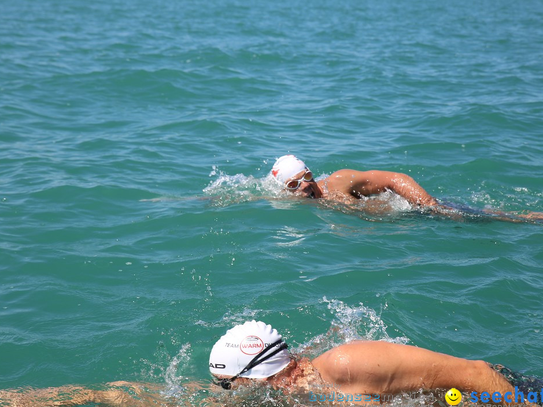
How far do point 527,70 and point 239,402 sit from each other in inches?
603

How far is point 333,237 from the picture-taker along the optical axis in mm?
7713

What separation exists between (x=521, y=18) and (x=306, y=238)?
2391 centimetres

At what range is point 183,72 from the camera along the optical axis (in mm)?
16111

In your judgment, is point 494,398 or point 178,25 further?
point 178,25

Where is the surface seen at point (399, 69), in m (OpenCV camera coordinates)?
(3.81, -3.97, 17.19)

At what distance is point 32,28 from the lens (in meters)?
20.8

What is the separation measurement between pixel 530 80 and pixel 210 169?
1018 centimetres

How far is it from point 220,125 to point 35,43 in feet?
32.0

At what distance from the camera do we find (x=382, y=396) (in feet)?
13.7

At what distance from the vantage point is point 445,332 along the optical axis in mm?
5660

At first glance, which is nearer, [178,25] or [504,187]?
[504,187]

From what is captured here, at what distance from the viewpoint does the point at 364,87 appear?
1557 centimetres

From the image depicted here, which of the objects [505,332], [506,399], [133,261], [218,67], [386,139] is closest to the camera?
[506,399]

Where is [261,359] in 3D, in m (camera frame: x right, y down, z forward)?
(-0.08, 1.18, 4.39)

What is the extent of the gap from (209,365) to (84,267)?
2.83 m

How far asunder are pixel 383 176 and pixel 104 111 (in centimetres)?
753

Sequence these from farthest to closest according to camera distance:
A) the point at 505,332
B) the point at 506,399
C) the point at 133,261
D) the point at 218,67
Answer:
the point at 218,67 > the point at 133,261 > the point at 505,332 > the point at 506,399

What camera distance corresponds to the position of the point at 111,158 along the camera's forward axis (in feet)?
34.8

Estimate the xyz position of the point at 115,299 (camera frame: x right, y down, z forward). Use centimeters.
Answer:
(-172, 105, 635)

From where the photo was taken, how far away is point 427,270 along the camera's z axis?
6.75 meters

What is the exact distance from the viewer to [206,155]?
10922mm

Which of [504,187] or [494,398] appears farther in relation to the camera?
[504,187]
